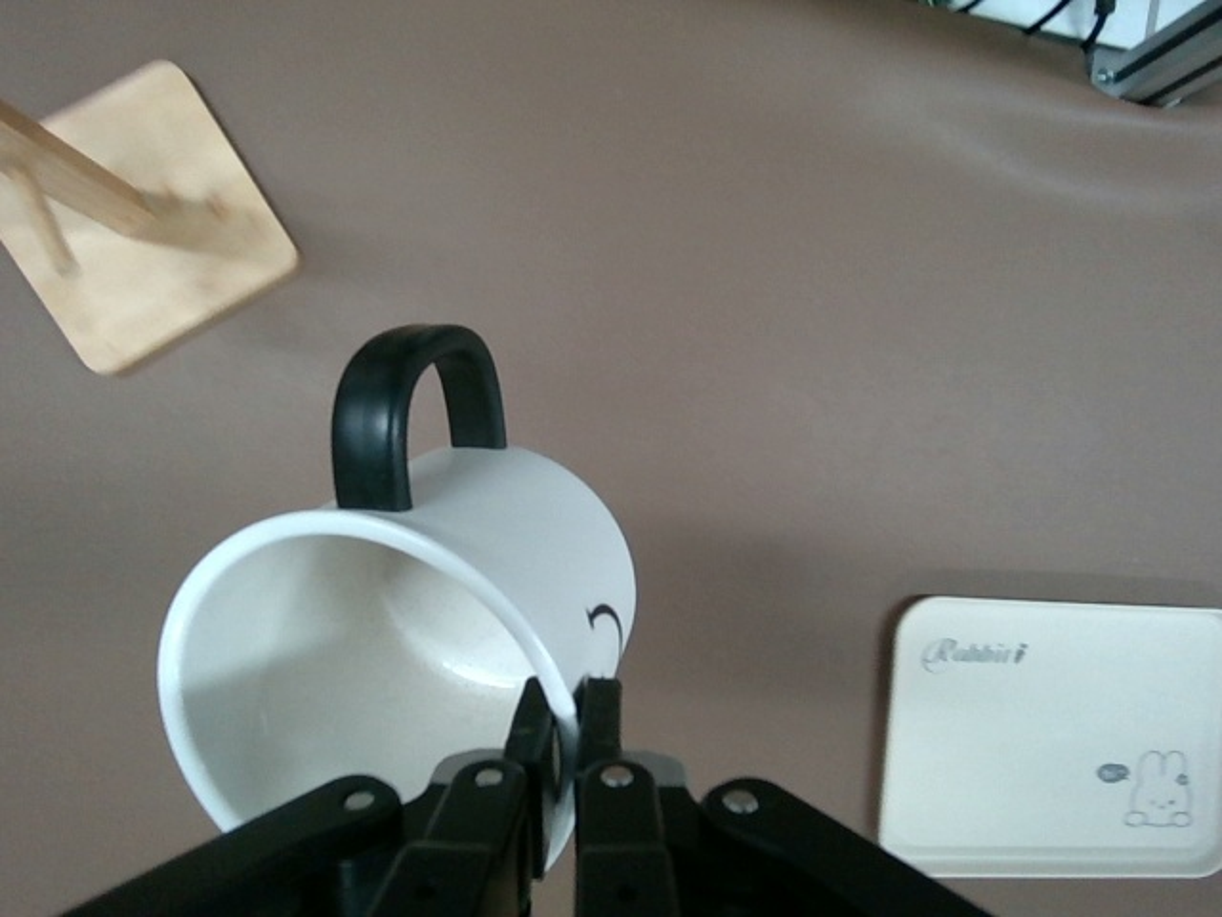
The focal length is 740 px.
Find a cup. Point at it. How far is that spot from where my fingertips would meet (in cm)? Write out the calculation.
Where the fingertips would meet: at (570, 746), depth ≈ 16.4 cm
Cup: at (363, 635), depth ≈ 20.6 cm
Ahead = object depth - fingertip depth = 20.6 - 16.4 = 4.2 cm
Right of the fingertips ≈ -6.1 cm
Down from the fingertips ≈ -1.5 cm
Straight-line distance = sqrt(ahead^2 + right^2 + down^2) = sqrt(4.2^2 + (-6.1)^2 + (-1.5)^2) = 7.6 cm
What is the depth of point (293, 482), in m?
0.523
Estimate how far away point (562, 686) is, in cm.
14.0
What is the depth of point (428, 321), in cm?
53.1
